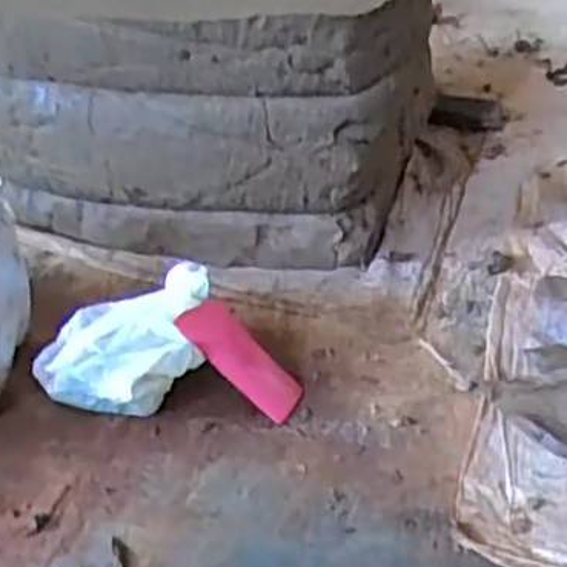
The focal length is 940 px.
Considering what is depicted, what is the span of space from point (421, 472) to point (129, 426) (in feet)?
0.728

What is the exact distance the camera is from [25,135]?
860mm

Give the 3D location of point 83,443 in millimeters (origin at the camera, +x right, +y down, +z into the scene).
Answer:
(-147, 118, 699)

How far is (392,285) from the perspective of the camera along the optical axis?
2.720 ft

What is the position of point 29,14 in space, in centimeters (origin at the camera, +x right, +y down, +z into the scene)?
(-20.2, -21.4, 79.0)

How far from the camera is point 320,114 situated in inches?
30.68

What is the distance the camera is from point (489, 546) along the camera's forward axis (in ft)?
1.929

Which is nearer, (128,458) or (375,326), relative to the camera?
(128,458)

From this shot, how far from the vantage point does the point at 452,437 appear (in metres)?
0.679

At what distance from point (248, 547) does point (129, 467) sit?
0.116 meters

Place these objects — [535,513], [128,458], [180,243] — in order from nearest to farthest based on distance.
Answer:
[535,513] < [128,458] < [180,243]

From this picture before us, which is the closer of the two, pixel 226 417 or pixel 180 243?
pixel 226 417

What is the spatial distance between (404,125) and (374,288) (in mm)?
141

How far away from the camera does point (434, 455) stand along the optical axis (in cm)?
66.7

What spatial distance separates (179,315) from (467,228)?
13.41 inches

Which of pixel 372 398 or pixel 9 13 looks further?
pixel 9 13

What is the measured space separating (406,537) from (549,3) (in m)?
1.099

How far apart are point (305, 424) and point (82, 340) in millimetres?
182

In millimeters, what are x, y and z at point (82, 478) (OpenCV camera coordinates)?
(-142, 138, 669)

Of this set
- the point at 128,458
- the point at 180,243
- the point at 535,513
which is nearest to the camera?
the point at 535,513

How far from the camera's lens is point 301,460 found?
66.6 cm

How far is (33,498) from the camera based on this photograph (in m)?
0.652

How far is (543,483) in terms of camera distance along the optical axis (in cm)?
63.4
